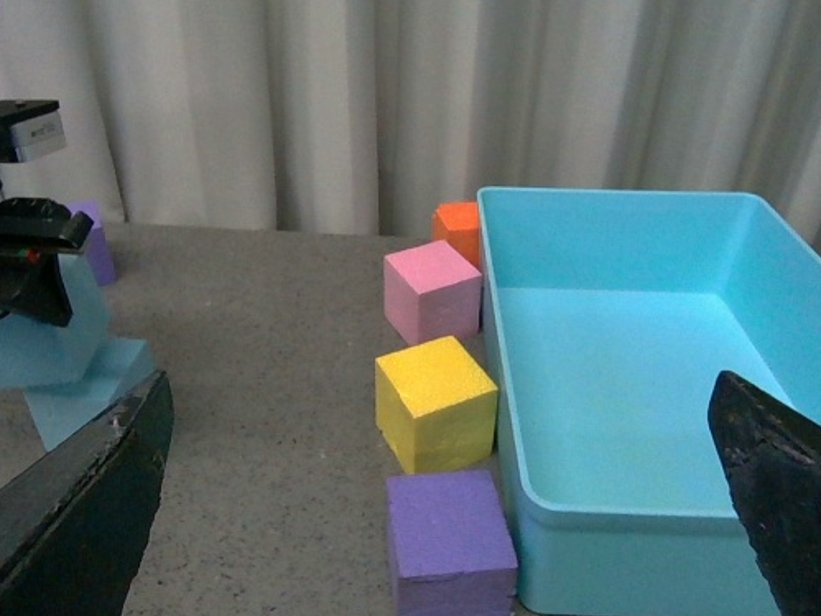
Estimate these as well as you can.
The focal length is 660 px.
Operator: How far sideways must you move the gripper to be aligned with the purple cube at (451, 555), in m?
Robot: 0.029 m right
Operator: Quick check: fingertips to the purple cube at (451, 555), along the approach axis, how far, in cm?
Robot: 11.9 cm
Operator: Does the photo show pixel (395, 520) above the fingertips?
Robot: no
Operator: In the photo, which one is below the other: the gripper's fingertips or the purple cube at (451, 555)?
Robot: the purple cube at (451, 555)
